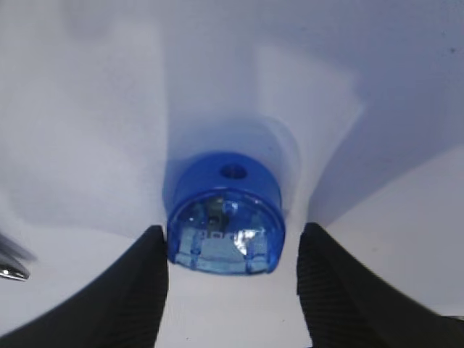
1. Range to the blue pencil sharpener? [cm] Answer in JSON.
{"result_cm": 10.3}
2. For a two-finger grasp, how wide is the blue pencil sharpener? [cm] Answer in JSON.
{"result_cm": 3.2}
